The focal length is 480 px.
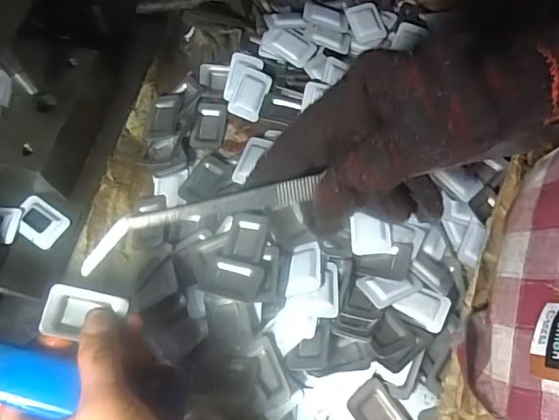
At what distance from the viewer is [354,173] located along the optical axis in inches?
9.75

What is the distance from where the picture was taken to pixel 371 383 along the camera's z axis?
293mm

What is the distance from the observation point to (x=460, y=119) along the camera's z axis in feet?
0.786

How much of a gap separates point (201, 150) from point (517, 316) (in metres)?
0.248

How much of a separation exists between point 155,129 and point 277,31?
0.127m

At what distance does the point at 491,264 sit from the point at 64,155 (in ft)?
0.987

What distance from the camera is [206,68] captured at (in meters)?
0.388

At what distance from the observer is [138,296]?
1.065ft

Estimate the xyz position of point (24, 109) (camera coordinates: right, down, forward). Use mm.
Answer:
(-171, -67, 326)

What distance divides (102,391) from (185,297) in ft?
0.343

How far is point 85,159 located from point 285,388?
21.3cm

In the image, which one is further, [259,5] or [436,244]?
[259,5]

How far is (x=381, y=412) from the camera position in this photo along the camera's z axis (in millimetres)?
293

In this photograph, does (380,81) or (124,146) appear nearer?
(380,81)

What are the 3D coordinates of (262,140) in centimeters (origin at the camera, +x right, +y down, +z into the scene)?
(-1.3, -5.4, 37.5)

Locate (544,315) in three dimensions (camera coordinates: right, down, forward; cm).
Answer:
(12.5, 5.0, 22.8)

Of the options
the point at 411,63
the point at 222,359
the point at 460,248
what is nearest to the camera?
the point at 411,63

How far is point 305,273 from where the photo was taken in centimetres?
31.1

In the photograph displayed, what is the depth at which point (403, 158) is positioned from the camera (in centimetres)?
24.4

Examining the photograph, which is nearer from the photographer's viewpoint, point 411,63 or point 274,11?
point 411,63

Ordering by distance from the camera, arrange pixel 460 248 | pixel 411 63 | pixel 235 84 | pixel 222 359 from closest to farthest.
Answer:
pixel 411 63 < pixel 222 359 < pixel 460 248 < pixel 235 84

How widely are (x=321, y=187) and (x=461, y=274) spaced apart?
0.147 metres

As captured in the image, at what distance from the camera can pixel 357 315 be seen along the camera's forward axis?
12.04 inches
